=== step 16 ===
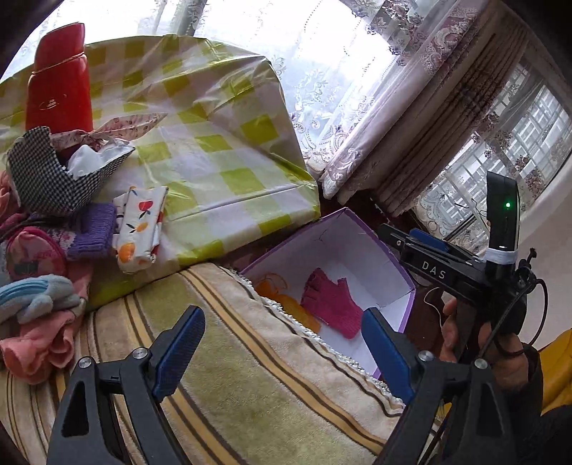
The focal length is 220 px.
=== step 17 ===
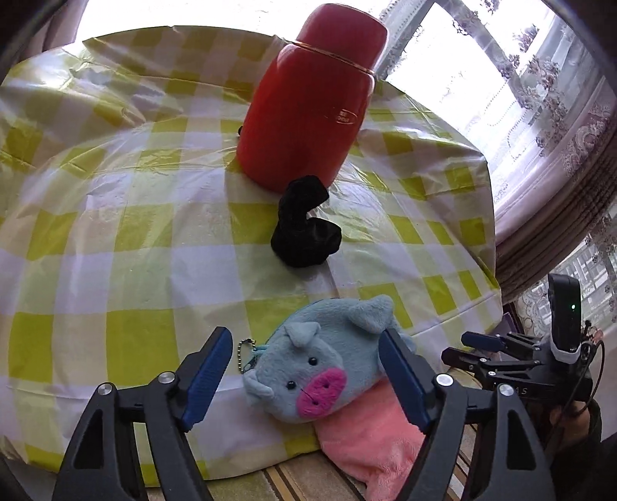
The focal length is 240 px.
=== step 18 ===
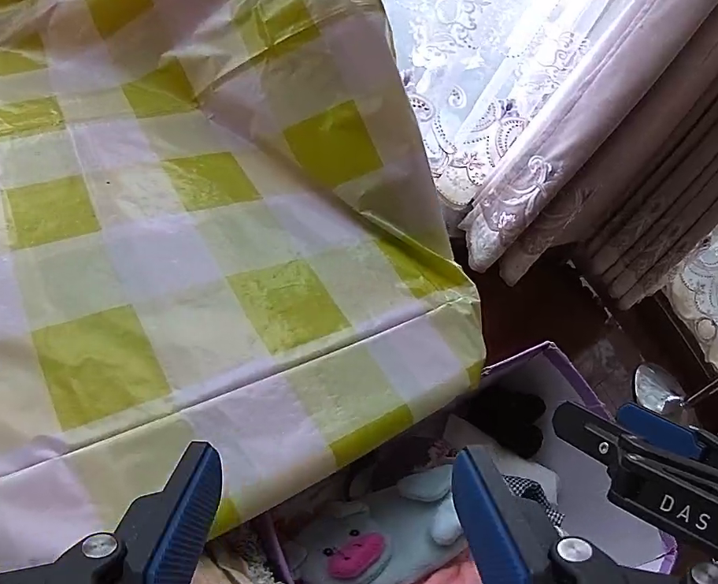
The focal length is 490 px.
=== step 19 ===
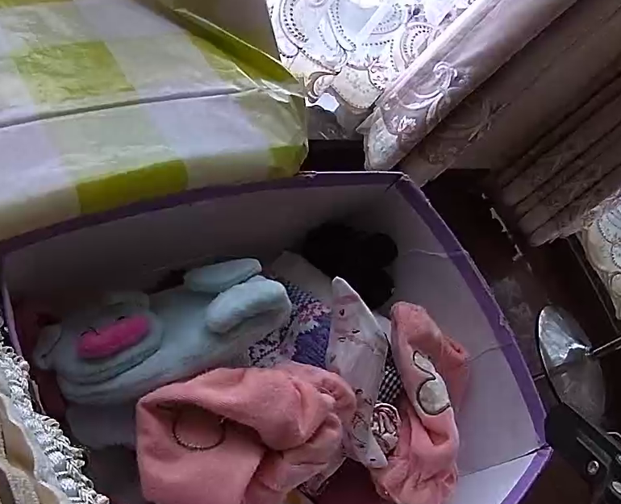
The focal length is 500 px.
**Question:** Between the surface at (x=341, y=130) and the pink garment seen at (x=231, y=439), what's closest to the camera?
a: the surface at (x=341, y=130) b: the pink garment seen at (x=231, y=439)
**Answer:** b

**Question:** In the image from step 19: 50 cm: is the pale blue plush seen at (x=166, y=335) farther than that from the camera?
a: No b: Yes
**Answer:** a

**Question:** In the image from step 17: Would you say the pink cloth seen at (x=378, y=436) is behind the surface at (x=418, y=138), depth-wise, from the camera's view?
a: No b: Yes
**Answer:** a

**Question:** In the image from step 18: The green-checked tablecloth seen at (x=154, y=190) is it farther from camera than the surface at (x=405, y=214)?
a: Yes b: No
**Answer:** b

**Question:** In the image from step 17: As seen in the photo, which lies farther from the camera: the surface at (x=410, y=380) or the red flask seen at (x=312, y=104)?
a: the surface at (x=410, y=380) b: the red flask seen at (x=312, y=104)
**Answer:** b

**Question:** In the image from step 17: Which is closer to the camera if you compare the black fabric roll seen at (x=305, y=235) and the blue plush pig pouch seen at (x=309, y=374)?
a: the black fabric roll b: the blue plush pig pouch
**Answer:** b

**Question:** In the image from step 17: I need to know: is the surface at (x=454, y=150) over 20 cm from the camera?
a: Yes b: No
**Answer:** a

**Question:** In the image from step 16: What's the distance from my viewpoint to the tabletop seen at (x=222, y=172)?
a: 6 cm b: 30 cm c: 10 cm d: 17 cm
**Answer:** b

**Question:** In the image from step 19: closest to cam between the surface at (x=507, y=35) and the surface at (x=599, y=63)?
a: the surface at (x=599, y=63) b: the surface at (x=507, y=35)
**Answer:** b

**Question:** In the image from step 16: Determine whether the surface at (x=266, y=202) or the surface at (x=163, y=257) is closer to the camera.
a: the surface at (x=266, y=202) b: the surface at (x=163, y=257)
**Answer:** b

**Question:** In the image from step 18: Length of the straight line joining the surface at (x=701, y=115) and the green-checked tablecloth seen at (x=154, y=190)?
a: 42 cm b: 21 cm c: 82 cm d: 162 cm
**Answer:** d

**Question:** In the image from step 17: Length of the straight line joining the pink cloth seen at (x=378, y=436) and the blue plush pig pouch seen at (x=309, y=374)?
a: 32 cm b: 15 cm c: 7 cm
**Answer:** c

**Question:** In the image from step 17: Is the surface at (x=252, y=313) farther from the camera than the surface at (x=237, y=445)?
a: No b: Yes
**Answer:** b

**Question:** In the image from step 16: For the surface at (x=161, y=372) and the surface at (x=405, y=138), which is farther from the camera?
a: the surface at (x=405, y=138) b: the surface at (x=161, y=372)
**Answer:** a

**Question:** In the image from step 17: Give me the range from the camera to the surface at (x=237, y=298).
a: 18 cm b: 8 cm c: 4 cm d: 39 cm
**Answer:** a

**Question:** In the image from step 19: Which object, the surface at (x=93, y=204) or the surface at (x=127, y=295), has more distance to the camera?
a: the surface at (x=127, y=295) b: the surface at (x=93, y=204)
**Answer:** a

